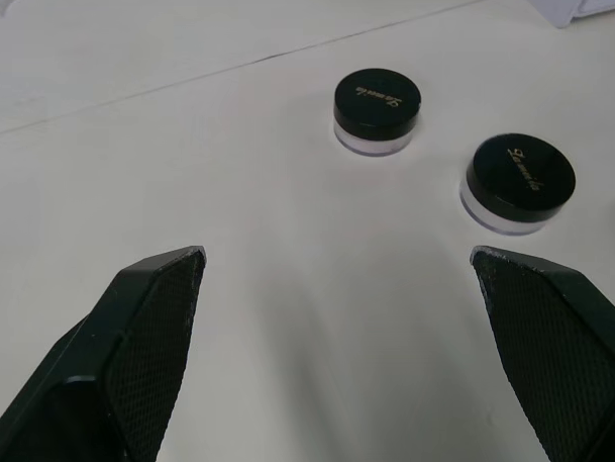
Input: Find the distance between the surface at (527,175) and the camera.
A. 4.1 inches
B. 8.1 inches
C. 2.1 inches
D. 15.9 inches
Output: B. 8.1 inches
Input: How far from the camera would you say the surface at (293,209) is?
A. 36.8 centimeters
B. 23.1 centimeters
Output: B. 23.1 centimeters
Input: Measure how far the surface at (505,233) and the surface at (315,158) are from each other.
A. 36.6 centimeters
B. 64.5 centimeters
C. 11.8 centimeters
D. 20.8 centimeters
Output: C. 11.8 centimeters
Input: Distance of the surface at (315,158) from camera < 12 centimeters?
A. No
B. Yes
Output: A. No
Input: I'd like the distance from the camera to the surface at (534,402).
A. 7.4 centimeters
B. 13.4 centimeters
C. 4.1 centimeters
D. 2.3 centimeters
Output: A. 7.4 centimeters
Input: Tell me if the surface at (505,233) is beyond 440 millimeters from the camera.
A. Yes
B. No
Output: B. No
